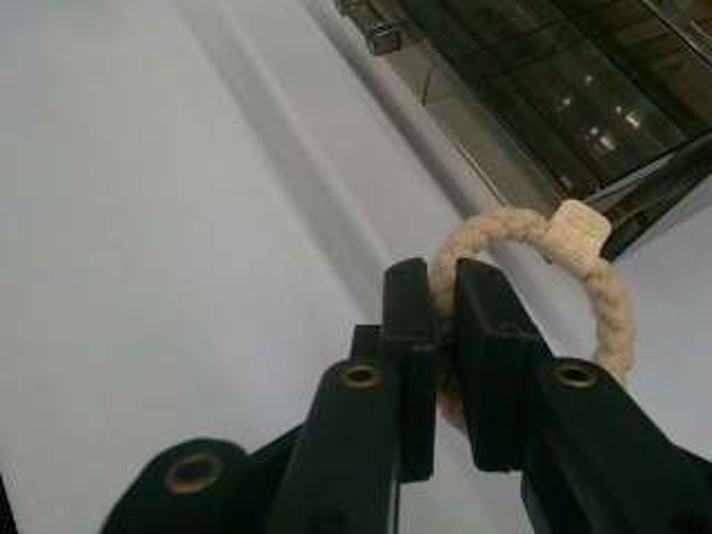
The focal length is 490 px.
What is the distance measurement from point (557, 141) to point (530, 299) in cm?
7.9

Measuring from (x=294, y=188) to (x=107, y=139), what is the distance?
0.311 ft

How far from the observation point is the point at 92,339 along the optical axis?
0.657ft

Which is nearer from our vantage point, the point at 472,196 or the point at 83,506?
the point at 83,506

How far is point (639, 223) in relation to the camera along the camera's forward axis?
0.680 feet

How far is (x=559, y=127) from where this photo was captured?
0.227 m

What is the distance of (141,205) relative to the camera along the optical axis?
0.761ft

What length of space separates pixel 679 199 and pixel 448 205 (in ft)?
0.339

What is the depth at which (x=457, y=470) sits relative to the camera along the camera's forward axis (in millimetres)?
184

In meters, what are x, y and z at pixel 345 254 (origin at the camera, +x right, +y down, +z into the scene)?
(-0.004, -0.006, 0.227)

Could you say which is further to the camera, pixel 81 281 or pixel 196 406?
pixel 81 281

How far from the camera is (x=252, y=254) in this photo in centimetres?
22.4

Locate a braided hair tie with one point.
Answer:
[535,297]

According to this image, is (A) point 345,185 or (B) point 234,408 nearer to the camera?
(B) point 234,408

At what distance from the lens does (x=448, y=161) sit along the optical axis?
0.259 meters

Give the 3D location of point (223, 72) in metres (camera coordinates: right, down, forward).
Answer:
(-0.073, -0.109, 0.277)

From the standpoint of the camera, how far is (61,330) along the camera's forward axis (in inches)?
7.92

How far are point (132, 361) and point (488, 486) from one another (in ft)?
0.481
